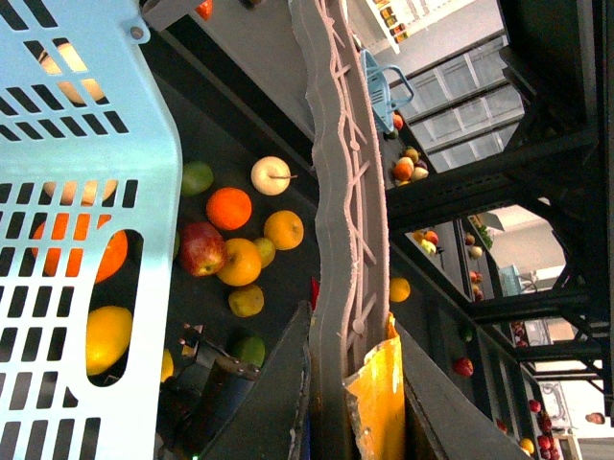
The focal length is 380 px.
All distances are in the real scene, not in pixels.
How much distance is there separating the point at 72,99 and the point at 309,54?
0.20m

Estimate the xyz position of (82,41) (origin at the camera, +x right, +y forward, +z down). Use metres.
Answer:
(-0.123, 0.208, -0.105)

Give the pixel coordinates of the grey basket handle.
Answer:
(407,84)

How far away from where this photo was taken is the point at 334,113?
0.09 m

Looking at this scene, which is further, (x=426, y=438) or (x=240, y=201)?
(x=240, y=201)

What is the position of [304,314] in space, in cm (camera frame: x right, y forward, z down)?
(0.0, 8.8, 1.9)

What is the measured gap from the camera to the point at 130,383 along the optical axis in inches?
8.89

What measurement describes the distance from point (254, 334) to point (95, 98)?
1.748 feet

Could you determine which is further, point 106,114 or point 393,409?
point 106,114

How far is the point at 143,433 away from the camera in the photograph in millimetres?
213

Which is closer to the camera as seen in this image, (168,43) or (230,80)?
(168,43)

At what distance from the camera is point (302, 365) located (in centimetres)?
7.2

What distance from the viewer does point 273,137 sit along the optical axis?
0.83 meters

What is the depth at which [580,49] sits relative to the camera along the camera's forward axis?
0.68m

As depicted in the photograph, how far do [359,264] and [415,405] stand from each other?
0.03m

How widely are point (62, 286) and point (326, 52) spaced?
24.1cm

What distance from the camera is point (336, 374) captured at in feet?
0.24

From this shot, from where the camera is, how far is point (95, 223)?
0.27m
